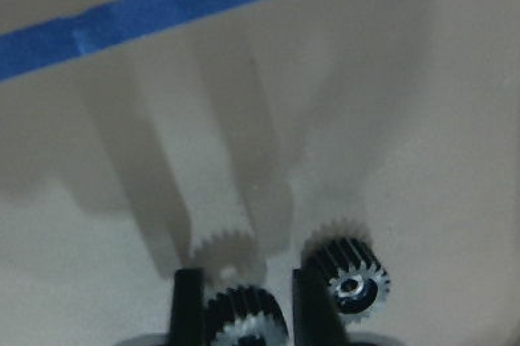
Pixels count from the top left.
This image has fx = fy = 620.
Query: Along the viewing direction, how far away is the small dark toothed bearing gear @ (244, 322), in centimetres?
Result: 15.0 cm
